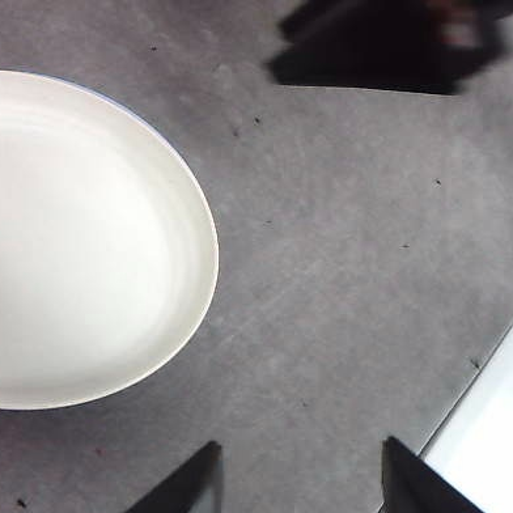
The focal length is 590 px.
[request] Left or right: which way must the jaws travel to line up with the white plate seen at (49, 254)?
[reply] Left.
[request] Forward gap along the gripper's axis between gripper tips and the white plate, in cm? A rough figure will do.
[reply] Approximately 22 centimeters.
